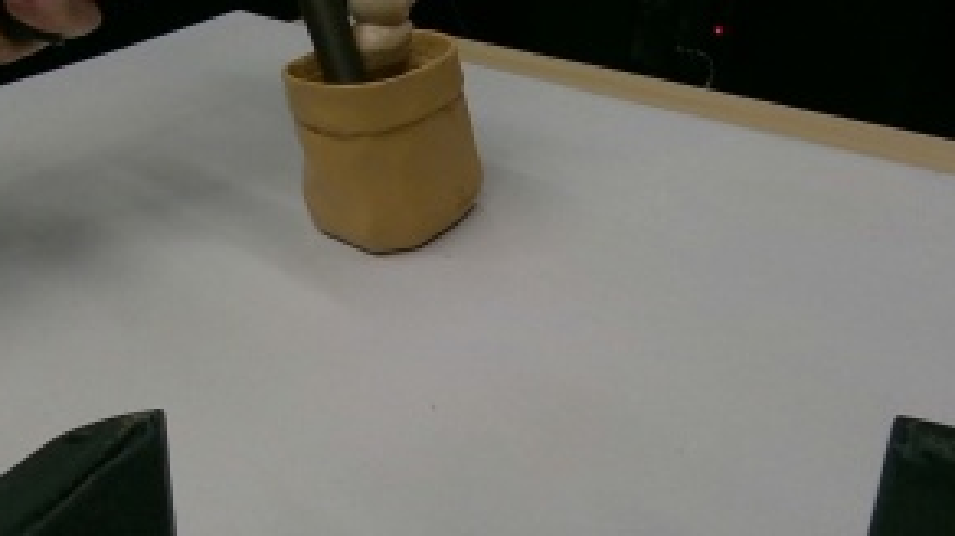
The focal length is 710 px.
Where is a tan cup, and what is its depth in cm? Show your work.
Location: (394, 165)
Edges: (373, 82), (406, 249)
Apparent span = sqrt((406 - 373)^2 + (249 - 82)^2) = 170 px
True span ≈ 7.3 cm
Distance = focal length * true span / apparent span = 710 * 7.3 / 170 = 30.5 cm
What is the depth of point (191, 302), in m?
0.310
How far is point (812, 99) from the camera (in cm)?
141.0
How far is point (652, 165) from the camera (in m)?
0.375
